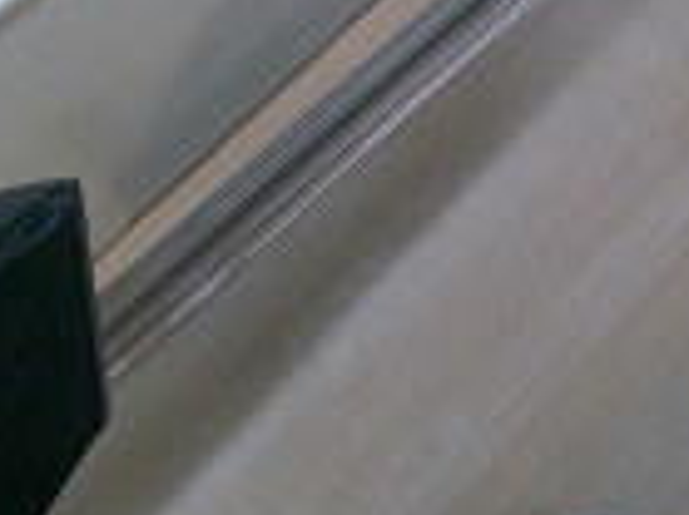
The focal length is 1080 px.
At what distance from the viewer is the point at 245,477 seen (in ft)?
0.627

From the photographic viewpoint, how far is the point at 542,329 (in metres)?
0.193

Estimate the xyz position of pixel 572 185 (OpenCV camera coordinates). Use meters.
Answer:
(0.044, -0.014, 0.202)

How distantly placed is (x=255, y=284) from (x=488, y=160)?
0.049 meters

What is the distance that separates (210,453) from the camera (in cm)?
19.3

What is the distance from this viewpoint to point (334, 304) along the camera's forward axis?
200 millimetres

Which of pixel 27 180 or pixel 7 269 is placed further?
pixel 27 180

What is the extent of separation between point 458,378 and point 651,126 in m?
0.063

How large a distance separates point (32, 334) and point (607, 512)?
0.397 ft

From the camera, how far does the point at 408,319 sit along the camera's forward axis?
0.197 m

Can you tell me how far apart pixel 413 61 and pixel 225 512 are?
92mm

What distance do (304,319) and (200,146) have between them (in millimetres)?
38

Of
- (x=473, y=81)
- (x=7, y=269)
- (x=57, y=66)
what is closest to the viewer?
(x=7, y=269)

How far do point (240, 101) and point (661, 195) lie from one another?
0.081m

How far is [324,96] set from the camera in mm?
213

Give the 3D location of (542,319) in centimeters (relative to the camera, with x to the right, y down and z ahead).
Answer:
(3.6, 1.1, 19.4)

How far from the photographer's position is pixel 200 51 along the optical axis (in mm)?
182

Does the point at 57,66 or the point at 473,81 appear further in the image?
the point at 473,81

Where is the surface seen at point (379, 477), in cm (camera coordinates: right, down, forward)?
(0.7, 3.8, 18.8)

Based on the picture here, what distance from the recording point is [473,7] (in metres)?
0.218

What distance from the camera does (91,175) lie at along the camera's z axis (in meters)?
0.184

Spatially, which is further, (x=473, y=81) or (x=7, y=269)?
(x=473, y=81)

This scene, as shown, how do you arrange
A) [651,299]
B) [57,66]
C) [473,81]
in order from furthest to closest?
[473,81], [651,299], [57,66]
